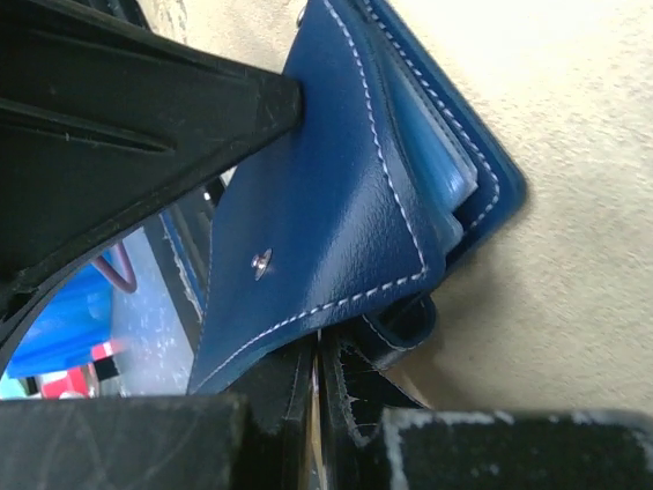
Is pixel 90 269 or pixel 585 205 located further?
pixel 90 269

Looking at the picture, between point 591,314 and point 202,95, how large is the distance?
9.4 centimetres

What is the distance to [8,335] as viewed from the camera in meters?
0.115

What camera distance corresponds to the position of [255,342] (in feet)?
0.372

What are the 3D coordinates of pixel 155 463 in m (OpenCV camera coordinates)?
(-0.011, 0.013, 0.031)

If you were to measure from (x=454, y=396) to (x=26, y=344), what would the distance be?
1.672 feet

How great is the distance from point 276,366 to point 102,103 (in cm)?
6.8

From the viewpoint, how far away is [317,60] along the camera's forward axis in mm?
119

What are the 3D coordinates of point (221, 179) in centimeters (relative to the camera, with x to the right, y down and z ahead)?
(-4.6, -2.9, 21.9)

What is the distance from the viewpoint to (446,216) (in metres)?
0.096

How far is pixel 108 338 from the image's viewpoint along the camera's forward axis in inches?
23.37

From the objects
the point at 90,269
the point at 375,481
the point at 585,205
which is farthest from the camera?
the point at 90,269

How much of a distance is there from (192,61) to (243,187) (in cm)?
4.8

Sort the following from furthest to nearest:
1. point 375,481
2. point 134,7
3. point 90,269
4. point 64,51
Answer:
point 90,269 → point 134,7 → point 64,51 → point 375,481

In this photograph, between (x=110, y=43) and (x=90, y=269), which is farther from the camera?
(x=90, y=269)

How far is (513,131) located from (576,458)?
74 mm

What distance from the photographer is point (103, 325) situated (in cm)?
55.9

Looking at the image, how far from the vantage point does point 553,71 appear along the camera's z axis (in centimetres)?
8.4

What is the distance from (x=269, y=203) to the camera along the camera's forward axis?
13.4 centimetres

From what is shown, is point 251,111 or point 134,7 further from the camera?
point 134,7

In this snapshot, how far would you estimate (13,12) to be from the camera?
99 mm

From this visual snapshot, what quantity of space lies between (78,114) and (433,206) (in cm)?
7.8

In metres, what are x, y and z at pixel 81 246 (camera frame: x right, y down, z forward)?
(-0.051, 0.000, 0.103)
